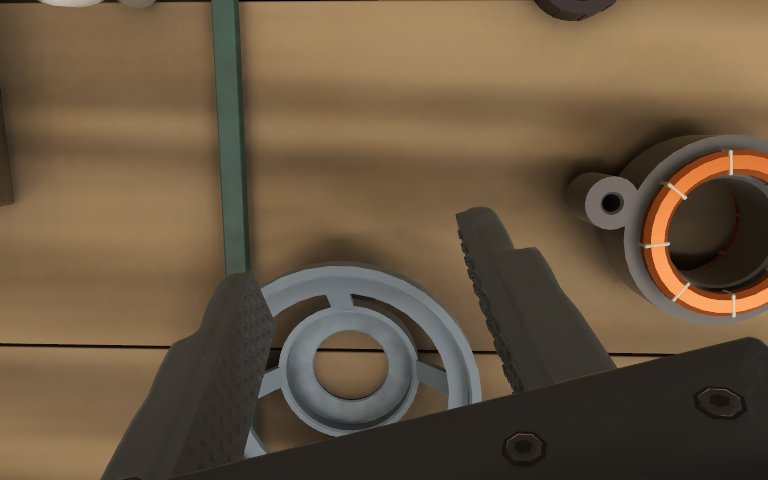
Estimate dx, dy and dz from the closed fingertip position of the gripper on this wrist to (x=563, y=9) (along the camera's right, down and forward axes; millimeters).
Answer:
(78, -101, 63)

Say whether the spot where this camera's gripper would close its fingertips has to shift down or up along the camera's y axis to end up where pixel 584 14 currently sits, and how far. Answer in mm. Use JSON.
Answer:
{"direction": "up", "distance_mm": 100}

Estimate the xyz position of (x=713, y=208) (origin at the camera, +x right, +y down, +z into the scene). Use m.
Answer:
(0.148, -0.014, 0.245)

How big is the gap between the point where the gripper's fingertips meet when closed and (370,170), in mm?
100

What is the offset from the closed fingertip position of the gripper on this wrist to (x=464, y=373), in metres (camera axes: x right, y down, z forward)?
(0.040, 0.047, 0.074)

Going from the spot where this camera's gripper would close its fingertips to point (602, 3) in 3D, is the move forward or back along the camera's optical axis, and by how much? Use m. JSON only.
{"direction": "forward", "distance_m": 0.062}

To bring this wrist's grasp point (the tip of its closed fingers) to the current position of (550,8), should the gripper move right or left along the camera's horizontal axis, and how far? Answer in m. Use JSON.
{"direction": "right", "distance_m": 0.075}

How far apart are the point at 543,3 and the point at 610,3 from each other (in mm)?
26

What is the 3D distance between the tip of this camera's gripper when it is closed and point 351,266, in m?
0.06

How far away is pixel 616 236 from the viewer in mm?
223

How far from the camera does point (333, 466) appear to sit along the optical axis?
2.51 inches

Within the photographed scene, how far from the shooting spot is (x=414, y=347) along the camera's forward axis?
25.4 cm

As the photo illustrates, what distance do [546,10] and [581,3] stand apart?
1.6 centimetres

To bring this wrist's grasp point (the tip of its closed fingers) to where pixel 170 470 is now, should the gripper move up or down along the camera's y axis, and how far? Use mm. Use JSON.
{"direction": "down", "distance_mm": 29}

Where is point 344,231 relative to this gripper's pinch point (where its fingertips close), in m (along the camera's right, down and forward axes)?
(-0.012, -0.013, 0.097)

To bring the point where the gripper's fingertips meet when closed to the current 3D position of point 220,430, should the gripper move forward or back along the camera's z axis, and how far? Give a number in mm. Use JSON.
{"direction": "back", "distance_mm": 46}

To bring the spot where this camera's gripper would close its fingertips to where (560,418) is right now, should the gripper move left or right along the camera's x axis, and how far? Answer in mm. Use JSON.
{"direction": "right", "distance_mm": 26}

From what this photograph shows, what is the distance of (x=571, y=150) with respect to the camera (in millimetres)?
242

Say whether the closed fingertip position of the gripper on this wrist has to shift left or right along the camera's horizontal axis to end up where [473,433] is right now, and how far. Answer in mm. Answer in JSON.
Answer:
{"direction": "right", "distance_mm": 17}
